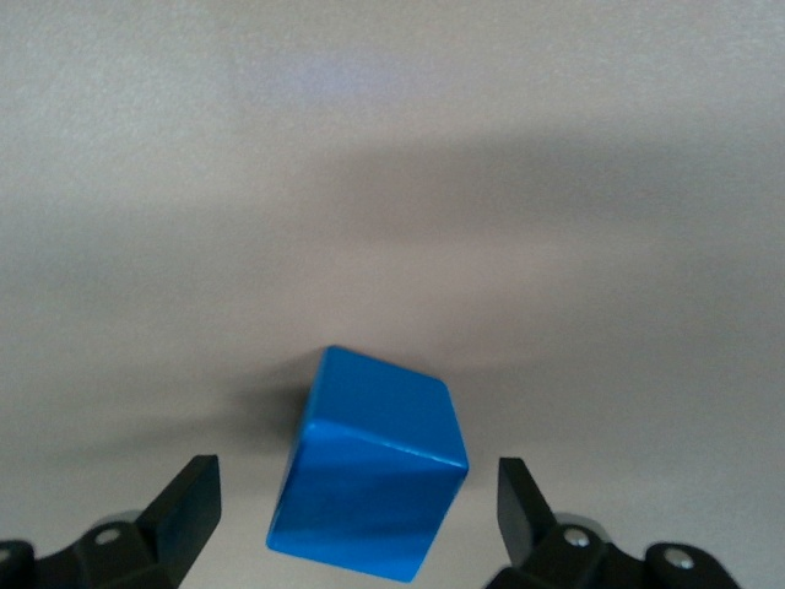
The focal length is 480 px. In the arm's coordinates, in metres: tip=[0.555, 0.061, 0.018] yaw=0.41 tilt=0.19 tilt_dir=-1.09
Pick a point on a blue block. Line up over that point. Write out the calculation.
Blue block: pixel (377, 463)
Where the gripper would land: (364, 469)
Offset right in the image ≈ 0.006 m
Offset up in the image ≈ 0.021 m
Image right, in the arm's axes = (cos(yaw), sin(yaw)) = (cos(0.41), sin(0.41)) = (0.917, 0.399)
Image up, in the arm's axes = (-sin(yaw), cos(yaw)) = (-0.399, 0.917)
Move = offset right · image right + offset up · image up = 0.006 · (0.917, 0.399) + 0.021 · (-0.399, 0.917) = (-0.003, 0.022) m
Goal = tip + move = (0.555, 0.061) + (-0.003, 0.022) = (0.552, 0.083) m
Distance to move = √((-0.003)² + 0.022²) = 0.022 m
Lined up already (within 0.02 m)? 0.022 ≥ 0.02, so no
